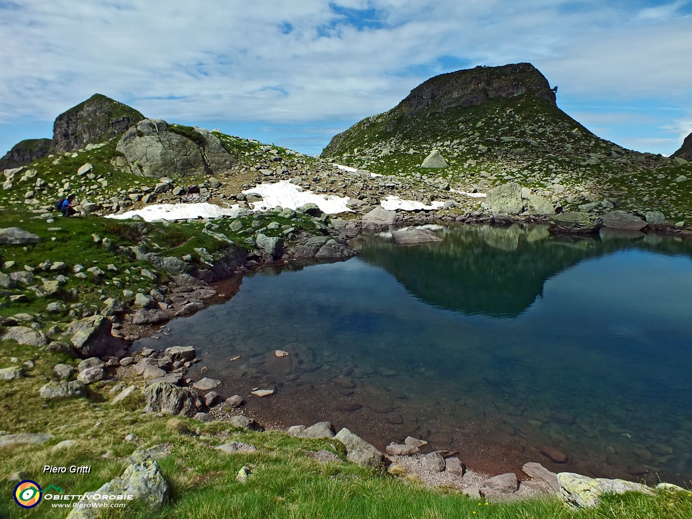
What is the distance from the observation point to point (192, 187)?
69.1 metres

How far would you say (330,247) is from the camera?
55906mm

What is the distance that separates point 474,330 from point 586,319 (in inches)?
420

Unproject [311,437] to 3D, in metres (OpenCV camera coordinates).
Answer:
(-1.67, 8.54, 17.12)

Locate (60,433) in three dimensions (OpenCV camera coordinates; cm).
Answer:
(-1146, 701, 1436)

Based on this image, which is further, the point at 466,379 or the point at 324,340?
the point at 324,340

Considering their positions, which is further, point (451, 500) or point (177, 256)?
point (177, 256)

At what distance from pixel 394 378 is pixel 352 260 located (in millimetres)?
31172

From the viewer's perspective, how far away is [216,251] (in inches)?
1829

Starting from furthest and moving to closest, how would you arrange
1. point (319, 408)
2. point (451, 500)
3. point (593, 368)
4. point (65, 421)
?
point (593, 368), point (319, 408), point (65, 421), point (451, 500)

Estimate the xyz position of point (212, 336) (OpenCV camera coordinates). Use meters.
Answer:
(-10.73, 6.20, 28.78)

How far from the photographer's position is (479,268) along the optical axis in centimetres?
4900

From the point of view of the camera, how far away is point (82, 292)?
96.8ft

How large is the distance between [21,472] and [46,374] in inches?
490

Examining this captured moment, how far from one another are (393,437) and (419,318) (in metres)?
15.3

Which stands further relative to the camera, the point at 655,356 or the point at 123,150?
the point at 123,150

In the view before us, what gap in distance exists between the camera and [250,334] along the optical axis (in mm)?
29266

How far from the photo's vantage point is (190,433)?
51.5ft

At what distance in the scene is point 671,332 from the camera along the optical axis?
28.9m

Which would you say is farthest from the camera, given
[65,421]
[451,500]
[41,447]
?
[65,421]

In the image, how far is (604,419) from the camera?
19016mm

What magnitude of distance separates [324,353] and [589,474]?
1636cm

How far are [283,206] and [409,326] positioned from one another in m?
48.7
